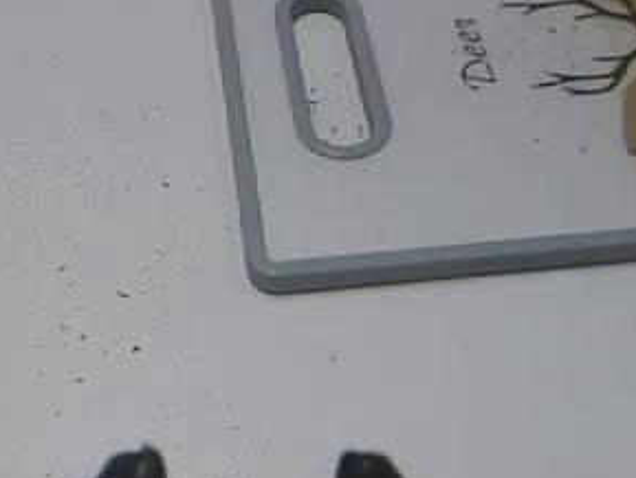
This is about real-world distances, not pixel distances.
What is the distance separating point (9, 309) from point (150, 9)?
0.177 m

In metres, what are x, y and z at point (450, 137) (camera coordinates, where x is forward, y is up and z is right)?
(0.453, 0.042, 0.054)

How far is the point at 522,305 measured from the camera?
1.345 feet

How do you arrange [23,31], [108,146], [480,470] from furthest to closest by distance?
[23,31], [108,146], [480,470]

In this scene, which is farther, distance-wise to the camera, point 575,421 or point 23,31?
point 23,31

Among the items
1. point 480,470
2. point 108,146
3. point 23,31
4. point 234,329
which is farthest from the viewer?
point 23,31

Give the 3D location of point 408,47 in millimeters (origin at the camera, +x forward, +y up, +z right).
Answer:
(486, 85, 40)

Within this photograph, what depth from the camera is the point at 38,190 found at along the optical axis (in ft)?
1.428

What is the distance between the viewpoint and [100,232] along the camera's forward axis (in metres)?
0.422

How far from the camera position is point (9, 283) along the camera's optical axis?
1.331 feet

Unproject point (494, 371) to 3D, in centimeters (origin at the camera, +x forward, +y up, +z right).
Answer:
(39.1, -4.7, 6.2)

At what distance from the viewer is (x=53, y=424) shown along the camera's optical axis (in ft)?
1.211

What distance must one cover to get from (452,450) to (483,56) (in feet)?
0.628

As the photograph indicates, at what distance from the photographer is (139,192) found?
43.6 centimetres

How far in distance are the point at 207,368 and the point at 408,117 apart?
14.5 centimetres

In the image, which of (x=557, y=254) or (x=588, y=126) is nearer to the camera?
(x=557, y=254)

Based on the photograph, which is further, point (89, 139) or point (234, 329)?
point (89, 139)

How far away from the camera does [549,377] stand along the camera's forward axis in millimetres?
390

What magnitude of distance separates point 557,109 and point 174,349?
19.4cm

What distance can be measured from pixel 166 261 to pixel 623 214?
178 millimetres

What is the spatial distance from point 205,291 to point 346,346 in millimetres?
58

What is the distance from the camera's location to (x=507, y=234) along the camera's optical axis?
421 millimetres

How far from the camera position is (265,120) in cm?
45.8
